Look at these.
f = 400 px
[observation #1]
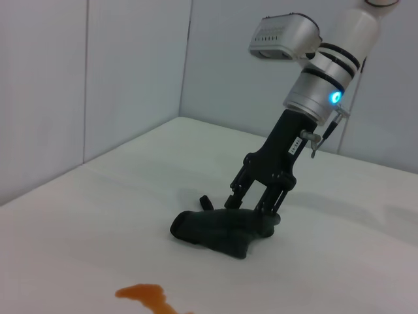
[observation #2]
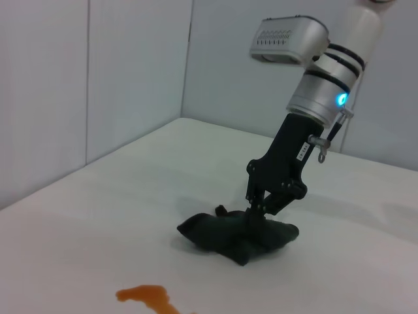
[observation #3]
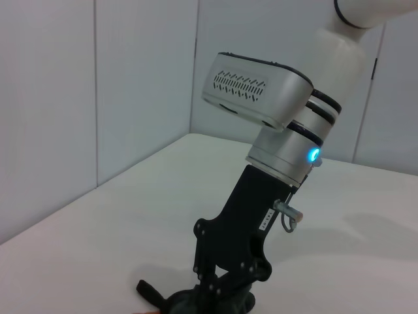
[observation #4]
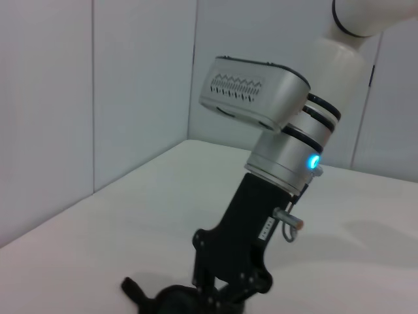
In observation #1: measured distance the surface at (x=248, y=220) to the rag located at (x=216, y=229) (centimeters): 4.3
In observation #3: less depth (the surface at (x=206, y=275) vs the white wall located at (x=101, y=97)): surface at (x=206, y=275)
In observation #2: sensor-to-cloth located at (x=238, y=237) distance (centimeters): 49.1
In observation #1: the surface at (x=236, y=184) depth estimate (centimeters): 52.7
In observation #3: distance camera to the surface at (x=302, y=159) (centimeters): 35.7
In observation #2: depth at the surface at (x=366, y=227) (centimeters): 61.1
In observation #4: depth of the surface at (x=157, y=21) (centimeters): 74.3
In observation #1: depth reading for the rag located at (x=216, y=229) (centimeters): 49.9
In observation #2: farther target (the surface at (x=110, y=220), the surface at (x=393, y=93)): surface at (x=393, y=93)
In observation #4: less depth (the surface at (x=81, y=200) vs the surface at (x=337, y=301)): surface at (x=337, y=301)
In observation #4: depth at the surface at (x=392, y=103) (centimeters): 83.3
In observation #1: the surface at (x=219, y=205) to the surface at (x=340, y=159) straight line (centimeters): 38.8
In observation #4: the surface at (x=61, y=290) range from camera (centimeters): 43.7
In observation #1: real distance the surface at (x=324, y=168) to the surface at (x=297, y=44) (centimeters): 41.8
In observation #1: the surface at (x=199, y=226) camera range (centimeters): 49.6
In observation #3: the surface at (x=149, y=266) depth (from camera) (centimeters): 48.3
